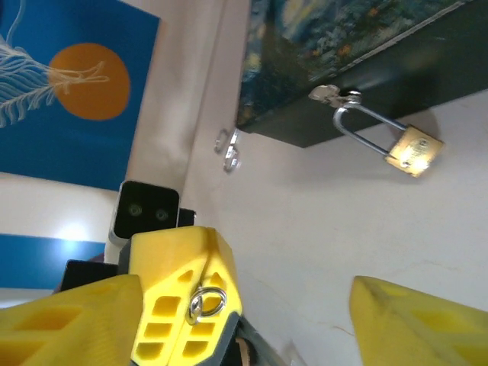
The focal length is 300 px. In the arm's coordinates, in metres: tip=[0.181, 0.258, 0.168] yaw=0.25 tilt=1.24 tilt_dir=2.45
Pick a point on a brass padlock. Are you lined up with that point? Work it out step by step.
Brass padlock: at (412, 149)
Spot straight below the gripper: right of the picture
Error right in the picture ≈ -0.010 m
Error up in the picture ≈ 0.097 m
Picture right, in the arm's axes = (cos(yaw), sin(yaw)) = (cos(0.25), sin(0.25)) = (0.969, 0.247)
Picture up, in the arm's axes = (-sin(yaw), cos(yaw)) = (-0.247, 0.969)
Move = error right · picture right + error up · picture up = -0.010 · (0.969, 0.247) + 0.097 · (-0.247, 0.969) = (-0.034, 0.092) m
New position = tip + move = (0.181, 0.258) + (-0.034, 0.092) = (0.147, 0.350) m
Length of the move = √((-0.034)² + 0.092²) = 0.098 m
Lined up (within 0.02 m)? 0.098 ≥ 0.02, so no
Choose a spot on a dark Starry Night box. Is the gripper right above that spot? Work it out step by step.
Dark Starry Night box: at (357, 46)
Spot straight below the gripper: right of the picture
Error right in the picture ≈ 0.007 m, after correcting for the viewing angle (in raw pixels, the point is left of the landing spot)
Error up in the picture ≈ 0.139 m
Picture right, in the arm's axes = (cos(yaw), sin(yaw)) = (cos(0.25), sin(0.25)) = (0.969, 0.247)
Picture up, in the arm's axes = (-sin(yaw), cos(yaw)) = (-0.247, 0.969)
Move = error right · picture right + error up · picture up = 0.007 · (0.969, 0.247) + 0.139 · (-0.247, 0.969) = (-0.028, 0.136) m
New position = tip + move = (0.181, 0.258) + (-0.028, 0.136) = (0.153, 0.394) m
Length of the move = √((-0.028)² + 0.136²) = 0.139 m
Lined up (within 0.02 m)? 0.139 ≥ 0.02, so no
